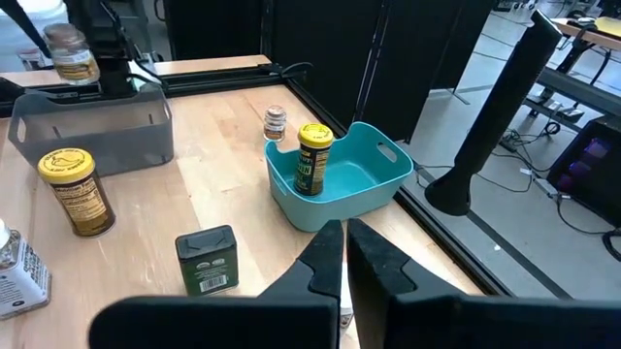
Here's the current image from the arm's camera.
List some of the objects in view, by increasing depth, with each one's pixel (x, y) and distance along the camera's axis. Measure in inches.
white bottle: [24, 279], 11.5 in
dark green box: [207, 259], 12.4 in
small glass spice jar: [72, 174], 13.0 in
brown bottle yellow lid: [62, 166], 13.1 in
brown bottle yellow lid: [311, 135], 17.0 in
gray plastic basket: [134, 133], 17.8 in
teal plastic basket: [365, 169], 22.0 in
small glass spice jar: [275, 118], 22.5 in

